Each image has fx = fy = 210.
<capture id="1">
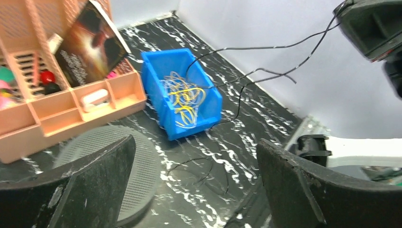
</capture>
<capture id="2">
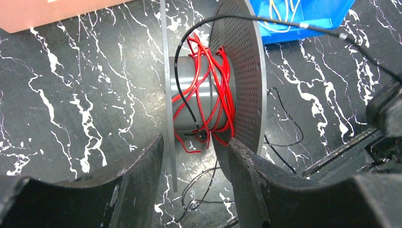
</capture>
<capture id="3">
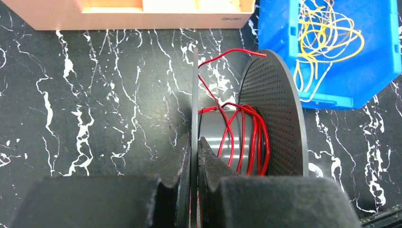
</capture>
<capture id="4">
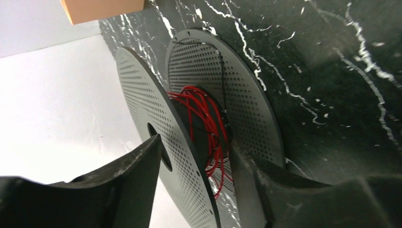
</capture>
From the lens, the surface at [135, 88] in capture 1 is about 23.0 inches away.
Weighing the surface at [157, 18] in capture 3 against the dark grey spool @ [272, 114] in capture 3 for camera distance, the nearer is the dark grey spool @ [272, 114] in capture 3.
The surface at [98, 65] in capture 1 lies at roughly 19.1 inches from the camera.
